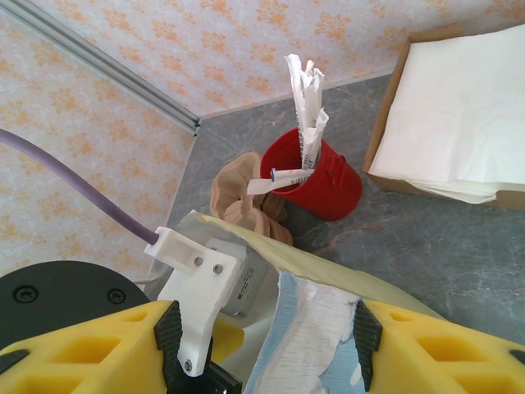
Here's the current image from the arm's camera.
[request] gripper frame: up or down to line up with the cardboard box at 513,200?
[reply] Down
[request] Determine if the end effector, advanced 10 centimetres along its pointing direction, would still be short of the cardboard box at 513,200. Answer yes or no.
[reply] Yes
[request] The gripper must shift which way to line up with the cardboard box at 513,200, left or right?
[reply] Right
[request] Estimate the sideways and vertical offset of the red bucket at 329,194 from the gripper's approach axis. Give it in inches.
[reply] Right by 3.2 inches; down by 4.3 inches
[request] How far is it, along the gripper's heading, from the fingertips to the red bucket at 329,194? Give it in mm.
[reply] Approx. 302 millimetres
